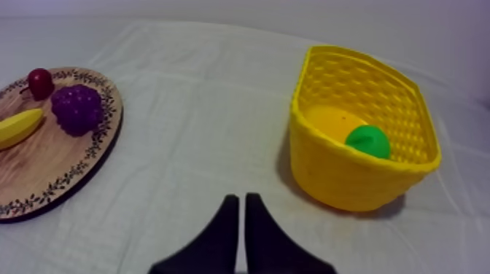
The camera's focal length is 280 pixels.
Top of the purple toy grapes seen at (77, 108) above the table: 5 cm
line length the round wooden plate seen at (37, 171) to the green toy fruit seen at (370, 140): 41 cm
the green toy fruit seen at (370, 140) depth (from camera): 32 cm
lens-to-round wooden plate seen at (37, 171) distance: 27 cm
